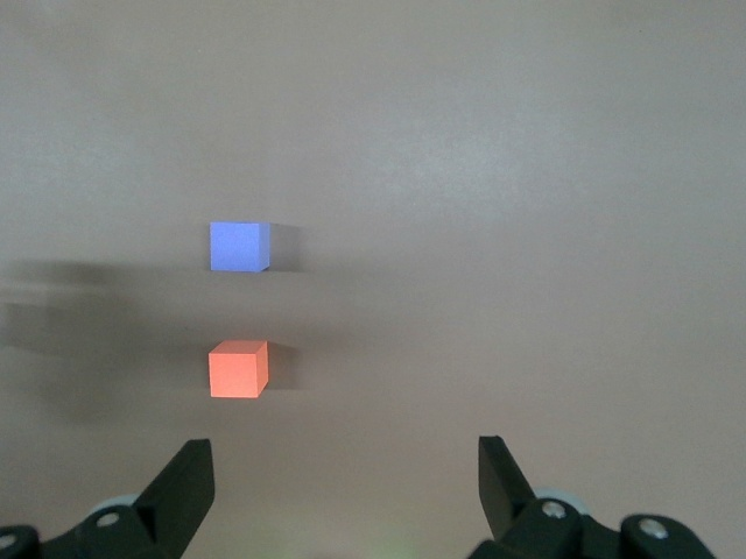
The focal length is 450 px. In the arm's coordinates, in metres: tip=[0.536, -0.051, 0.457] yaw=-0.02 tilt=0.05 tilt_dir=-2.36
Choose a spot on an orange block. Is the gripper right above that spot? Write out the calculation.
Orange block: pixel (239, 361)
Where the gripper would land: (375, 274)
Gap right in the image ~ -0.175 m
Gap up in the image ~ -0.104 m
Image right, in the arm's axes = (cos(yaw), sin(yaw)) = (cos(-0.02), sin(-0.02)) = (1.000, -0.020)
Image up, in the arm's axes = (-sin(yaw), cos(yaw)) = (0.020, 1.000)
Move = gap right * image right + gap up * image up = -0.175 * (1.000, -0.020) + (-0.104) * (0.020, 1.000) = (-0.177, -0.100) m
New position = tip + move = (0.536, -0.051) + (-0.177, -0.100) = (0.359, -0.151) m
Length of the move = sqrt((-0.177)**2 + (-0.100)**2) = 0.203 m
Lined up (within 0.02 m)? 0.203 >= 0.02, so no
